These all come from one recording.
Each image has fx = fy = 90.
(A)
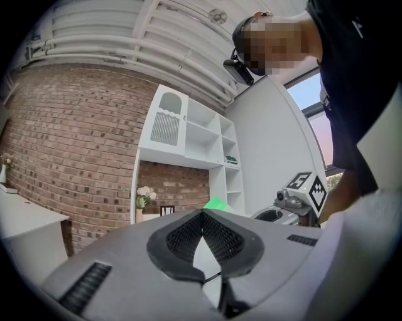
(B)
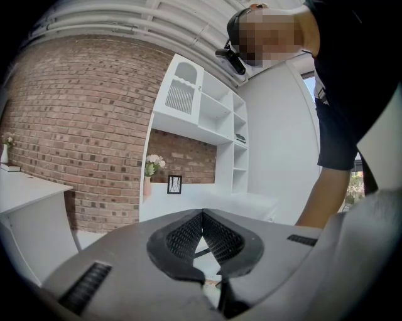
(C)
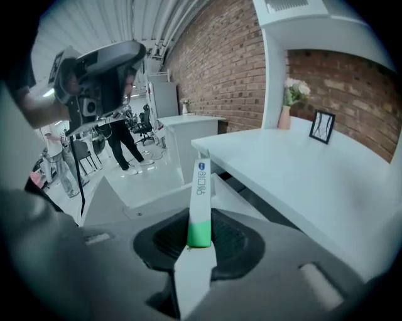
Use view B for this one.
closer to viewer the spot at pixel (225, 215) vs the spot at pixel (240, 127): The spot at pixel (225, 215)
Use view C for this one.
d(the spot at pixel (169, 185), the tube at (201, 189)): 1.15 m
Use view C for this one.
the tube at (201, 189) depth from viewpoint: 0.12 m
